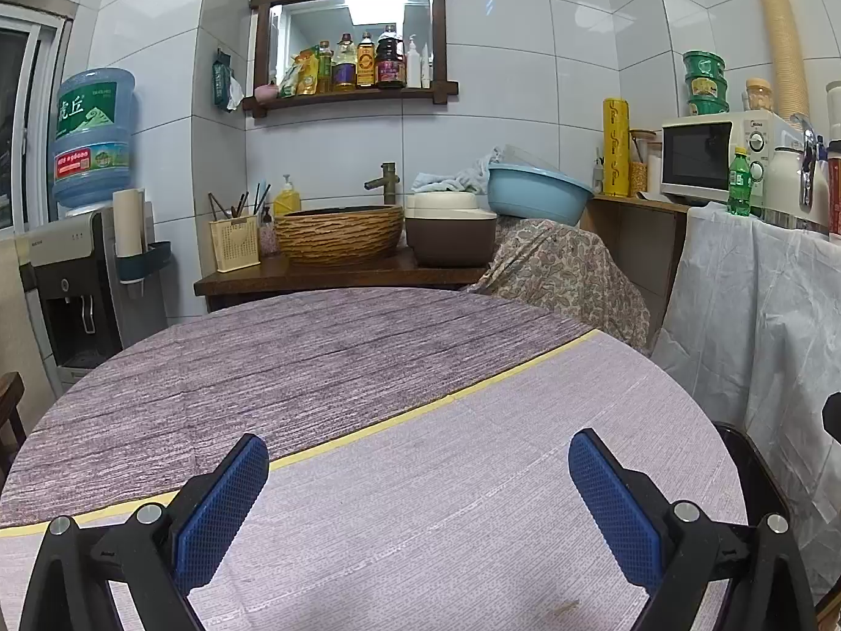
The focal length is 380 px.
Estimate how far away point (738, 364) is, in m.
0.568
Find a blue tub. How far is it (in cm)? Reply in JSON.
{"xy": [524, 192], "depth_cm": 98.2}
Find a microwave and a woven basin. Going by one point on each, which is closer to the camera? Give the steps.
Microwave: at (697, 145), depth ≈ 74.3 cm
Woven basin: at (330, 236), depth ≈ 94.5 cm
Depths: 74.3 < 94.5
Closer: microwave
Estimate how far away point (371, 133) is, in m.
1.231
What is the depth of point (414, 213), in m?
0.914
